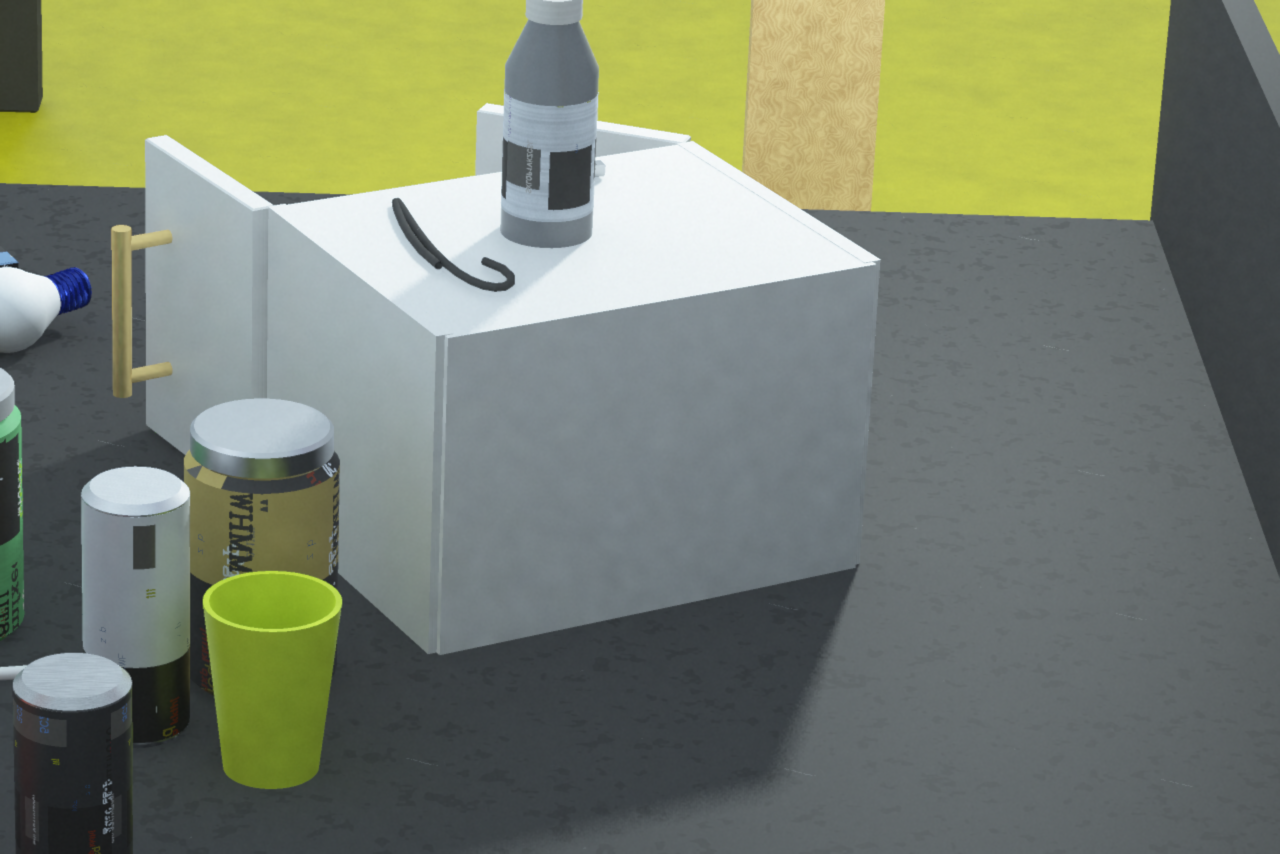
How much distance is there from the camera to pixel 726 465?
92.06 inches

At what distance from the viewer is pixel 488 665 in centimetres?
228.2

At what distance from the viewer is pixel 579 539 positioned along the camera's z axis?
2.308 m

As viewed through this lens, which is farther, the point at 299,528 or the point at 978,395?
the point at 978,395

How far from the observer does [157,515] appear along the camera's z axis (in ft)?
6.986

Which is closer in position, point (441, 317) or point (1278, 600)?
point (441, 317)

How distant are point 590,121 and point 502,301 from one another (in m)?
0.121

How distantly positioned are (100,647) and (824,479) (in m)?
0.433

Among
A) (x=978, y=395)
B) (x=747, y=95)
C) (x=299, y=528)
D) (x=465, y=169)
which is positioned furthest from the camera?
(x=465, y=169)

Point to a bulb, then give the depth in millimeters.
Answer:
(37, 303), 2618 millimeters

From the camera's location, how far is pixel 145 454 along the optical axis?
2.510 metres

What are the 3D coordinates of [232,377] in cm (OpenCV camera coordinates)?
(-22.7, -2.8, 243.4)

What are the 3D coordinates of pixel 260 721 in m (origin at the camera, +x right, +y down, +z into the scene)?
(-0.185, 0.144, 2.129)

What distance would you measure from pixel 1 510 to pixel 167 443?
28.6cm

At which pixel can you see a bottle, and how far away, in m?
(549, 130), 2.312 m

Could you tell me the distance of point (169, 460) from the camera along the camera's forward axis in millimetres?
2503

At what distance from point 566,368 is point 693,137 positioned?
2746 millimetres

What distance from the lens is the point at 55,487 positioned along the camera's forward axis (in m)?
2.463

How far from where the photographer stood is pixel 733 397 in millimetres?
2324
